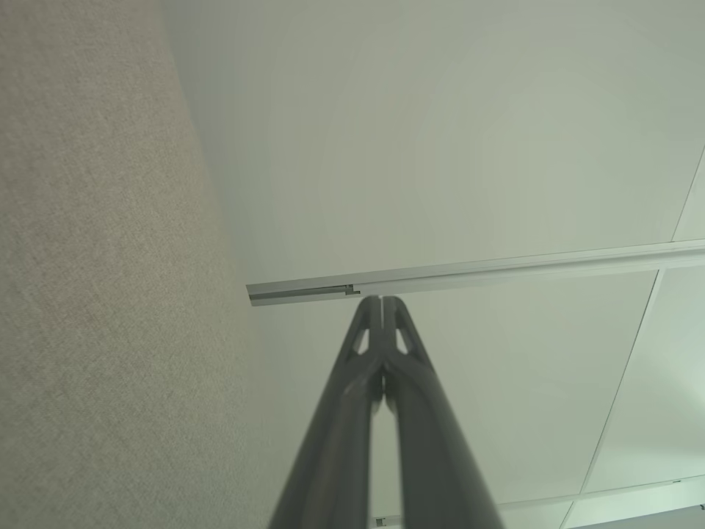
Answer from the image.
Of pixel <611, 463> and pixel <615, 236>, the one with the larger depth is pixel <611, 463>.
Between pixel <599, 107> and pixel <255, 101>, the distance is 65 centimetres.
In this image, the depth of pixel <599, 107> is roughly 66 centimetres.
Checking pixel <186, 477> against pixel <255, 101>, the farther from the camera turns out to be pixel <255, 101>.
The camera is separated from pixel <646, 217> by 76 centimetres.
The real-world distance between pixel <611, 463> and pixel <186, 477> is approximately 154 centimetres.
